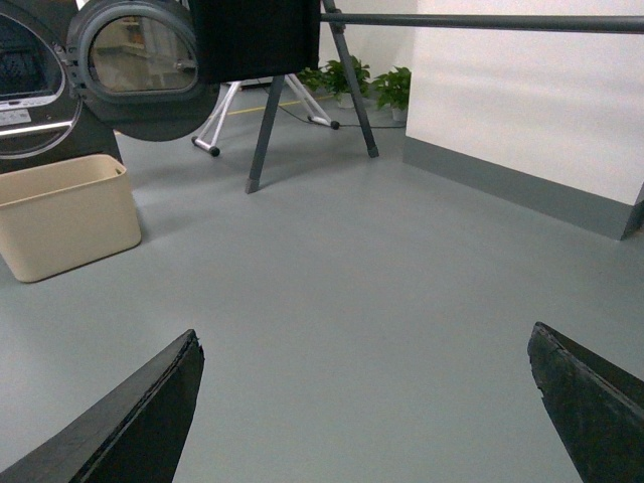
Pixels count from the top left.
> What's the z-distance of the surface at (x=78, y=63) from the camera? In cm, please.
112.5 cm
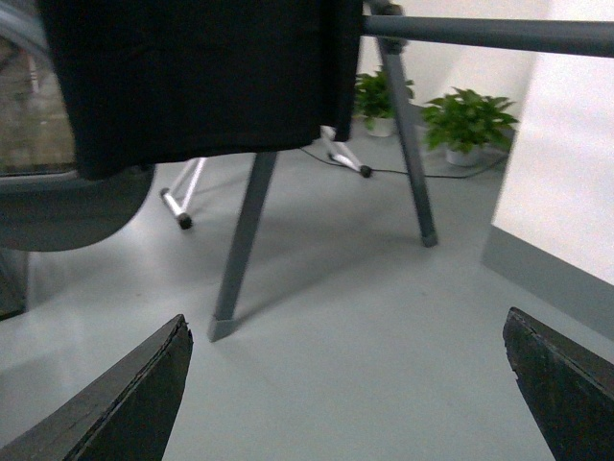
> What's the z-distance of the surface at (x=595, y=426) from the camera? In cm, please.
7.2 cm
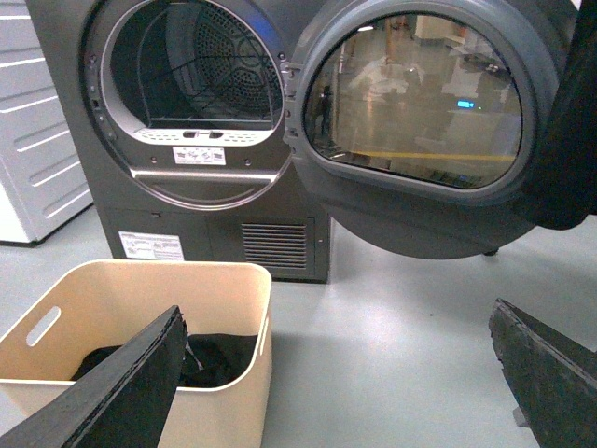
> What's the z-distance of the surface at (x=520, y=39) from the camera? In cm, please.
41.5 cm
